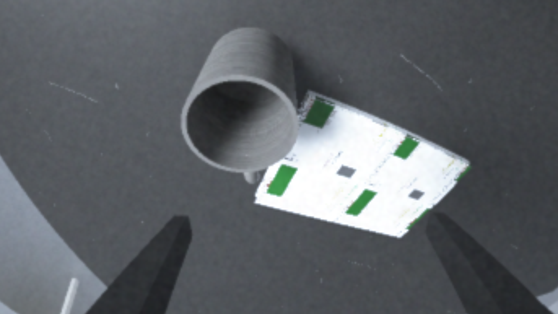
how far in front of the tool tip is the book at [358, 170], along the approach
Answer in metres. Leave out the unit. 0.182
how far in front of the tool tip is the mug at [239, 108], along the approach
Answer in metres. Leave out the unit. 0.151
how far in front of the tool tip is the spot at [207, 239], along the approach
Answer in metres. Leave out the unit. 0.232
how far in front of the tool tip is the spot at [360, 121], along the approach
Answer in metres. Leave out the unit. 0.163
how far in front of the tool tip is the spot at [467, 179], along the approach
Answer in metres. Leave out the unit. 0.203
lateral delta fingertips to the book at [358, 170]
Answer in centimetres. right by 6.4
